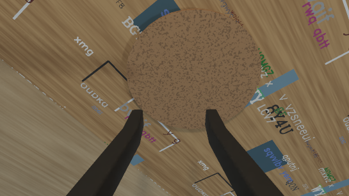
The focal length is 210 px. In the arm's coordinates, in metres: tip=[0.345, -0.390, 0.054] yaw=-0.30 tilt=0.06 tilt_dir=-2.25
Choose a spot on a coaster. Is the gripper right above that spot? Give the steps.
Coaster: pixel (193, 68)
Going straight down, the gripper lands at: (175, 79)
Offset right in the image ≈ 0.014 m
Offset up in the image ≈ 0.010 m
Image right, in the arm's axes = (cos(yaw), sin(yaw)) = (cos(-0.30), sin(-0.30)) = (0.955, -0.296)
Image up, in the arm's axes = (-sin(yaw), cos(yaw)) = (0.296, 0.955)
Move = offset right * image right + offset up * image up = 0.014 * (0.955, -0.296) + 0.010 * (0.296, 0.955) = (0.016, 0.005) m
Target = tip + move = (0.345, -0.390) + (0.016, 0.005) = (0.361, -0.385) m
Length of the move = sqrt(0.016^2 + 0.005^2) = 0.017 m
Lined up (within 0.02 m)? 0.017 < 0.02, so yes
